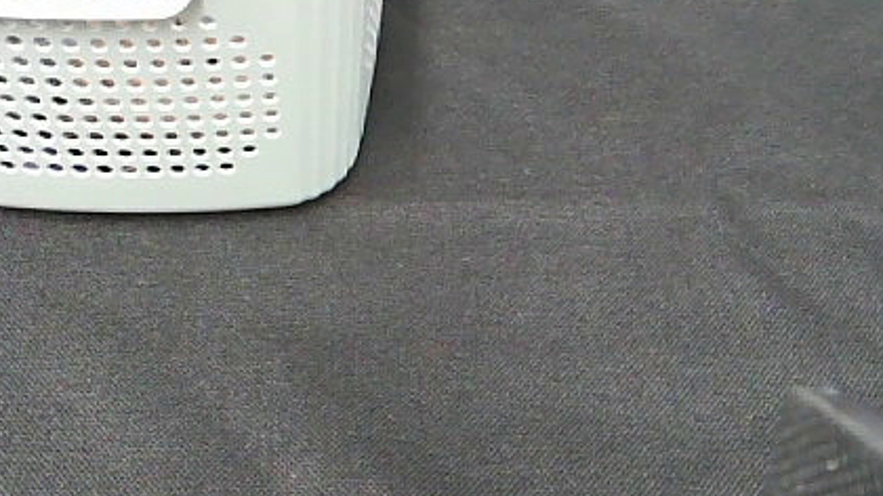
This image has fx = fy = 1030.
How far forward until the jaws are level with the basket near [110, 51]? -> The axial distance from the jaws to the basket near [110, 51] is 10.9 inches.
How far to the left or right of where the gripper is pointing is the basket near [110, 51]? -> Taken left-right from the claw, the basket near [110, 51] is located 3.4 inches left.
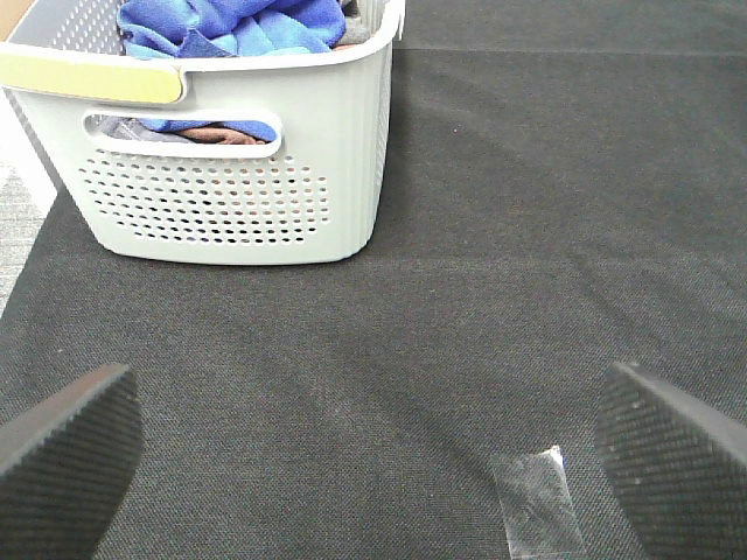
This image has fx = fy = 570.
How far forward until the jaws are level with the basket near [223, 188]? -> The axial distance from the jaws to the basket near [223, 188] is 11.2 inches.
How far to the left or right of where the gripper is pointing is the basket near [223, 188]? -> Taken left-right from the claw, the basket near [223, 188] is located 3.8 inches left.
